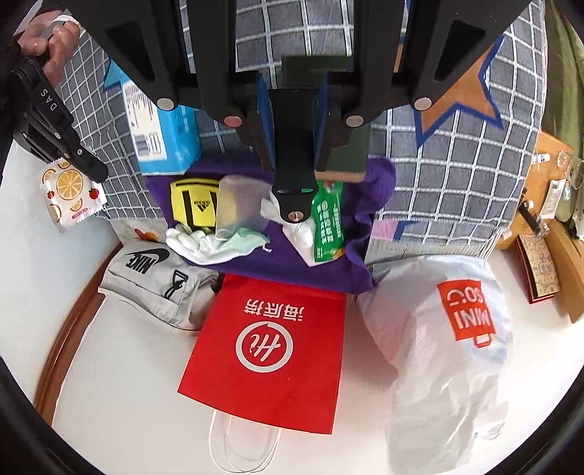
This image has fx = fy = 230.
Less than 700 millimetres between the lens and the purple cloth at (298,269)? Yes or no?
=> yes
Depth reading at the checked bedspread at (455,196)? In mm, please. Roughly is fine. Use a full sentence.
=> The camera is separated from the checked bedspread at (455,196) by 252 millimetres.
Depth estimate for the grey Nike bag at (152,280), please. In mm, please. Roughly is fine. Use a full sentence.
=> In this image, the depth of the grey Nike bag at (152,280) is roughly 377 millimetres.
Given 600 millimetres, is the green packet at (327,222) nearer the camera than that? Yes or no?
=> yes
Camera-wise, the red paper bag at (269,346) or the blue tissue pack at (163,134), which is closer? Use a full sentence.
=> Between the red paper bag at (269,346) and the blue tissue pack at (163,134), the lens is nearest to the blue tissue pack.
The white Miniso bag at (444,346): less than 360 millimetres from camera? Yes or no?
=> yes
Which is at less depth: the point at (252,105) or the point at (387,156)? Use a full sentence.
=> In this photo, of the point at (252,105) and the point at (387,156), the one closer to the camera is the point at (252,105).
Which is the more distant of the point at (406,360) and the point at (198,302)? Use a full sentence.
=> Between the point at (406,360) and the point at (198,302), the more distant from the lens is the point at (198,302).
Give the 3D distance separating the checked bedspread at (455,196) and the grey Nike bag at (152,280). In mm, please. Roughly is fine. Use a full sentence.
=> The distance from the checked bedspread at (455,196) to the grey Nike bag at (152,280) is 548 millimetres.
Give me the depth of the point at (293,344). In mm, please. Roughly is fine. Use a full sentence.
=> The camera sees the point at (293,344) at a depth of 292 millimetres.
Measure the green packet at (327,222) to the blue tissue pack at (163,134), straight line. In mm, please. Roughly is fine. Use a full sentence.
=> The blue tissue pack at (163,134) lies at a distance from the green packet at (327,222) of about 235 millimetres.
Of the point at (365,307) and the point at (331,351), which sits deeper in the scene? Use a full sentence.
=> Of the two, the point at (365,307) and the point at (331,351), the farther is the point at (365,307).
